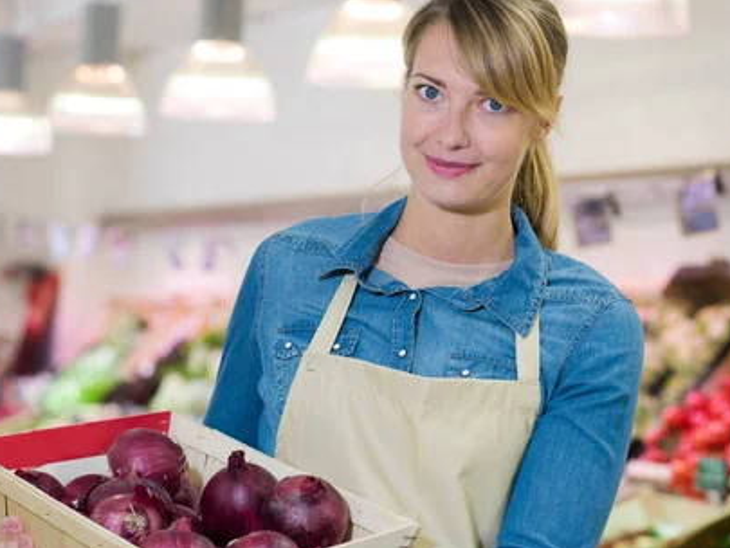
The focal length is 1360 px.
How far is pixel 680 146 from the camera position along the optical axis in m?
4.95

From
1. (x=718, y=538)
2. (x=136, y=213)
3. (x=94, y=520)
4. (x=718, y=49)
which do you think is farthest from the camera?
(x=136, y=213)

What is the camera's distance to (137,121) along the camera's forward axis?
5117 mm

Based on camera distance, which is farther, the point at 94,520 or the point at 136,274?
the point at 136,274

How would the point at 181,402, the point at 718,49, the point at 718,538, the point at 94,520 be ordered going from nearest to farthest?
the point at 94,520
the point at 718,538
the point at 718,49
the point at 181,402

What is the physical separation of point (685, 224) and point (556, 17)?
99.9 inches

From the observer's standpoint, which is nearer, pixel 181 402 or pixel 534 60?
pixel 534 60

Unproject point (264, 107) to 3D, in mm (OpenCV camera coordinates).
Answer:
(-335, -554, 4536)

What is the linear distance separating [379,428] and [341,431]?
55mm

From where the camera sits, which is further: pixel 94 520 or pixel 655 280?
pixel 655 280

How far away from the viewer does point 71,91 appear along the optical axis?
16.5 feet

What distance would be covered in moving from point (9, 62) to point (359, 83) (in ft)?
9.18

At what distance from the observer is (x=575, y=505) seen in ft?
5.35

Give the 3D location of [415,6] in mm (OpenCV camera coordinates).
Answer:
(216, -1144, 5838)

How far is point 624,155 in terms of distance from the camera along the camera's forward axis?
202 inches

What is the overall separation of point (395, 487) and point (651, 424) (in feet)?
10.6

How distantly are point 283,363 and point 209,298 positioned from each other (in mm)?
5660

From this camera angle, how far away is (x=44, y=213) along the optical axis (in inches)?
325

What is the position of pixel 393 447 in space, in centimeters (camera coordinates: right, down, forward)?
(4, 22, 171)

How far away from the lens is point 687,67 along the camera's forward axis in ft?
16.2

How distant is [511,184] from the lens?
1.79 m

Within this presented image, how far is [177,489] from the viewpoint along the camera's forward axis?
1.72m

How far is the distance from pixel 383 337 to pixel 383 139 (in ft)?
14.8
